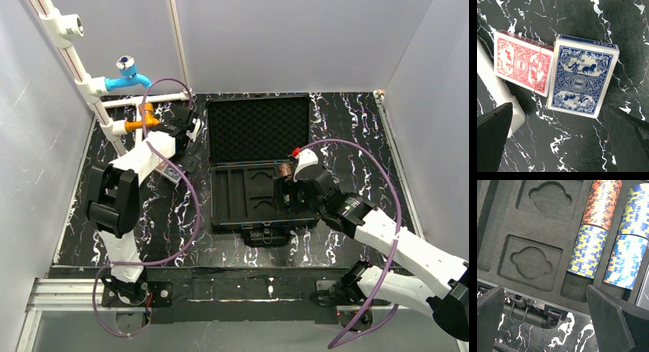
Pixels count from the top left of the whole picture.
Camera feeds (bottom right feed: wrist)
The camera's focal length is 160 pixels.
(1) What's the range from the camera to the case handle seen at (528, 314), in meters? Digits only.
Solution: 0.266
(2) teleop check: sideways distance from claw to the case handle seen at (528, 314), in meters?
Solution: 0.031 left
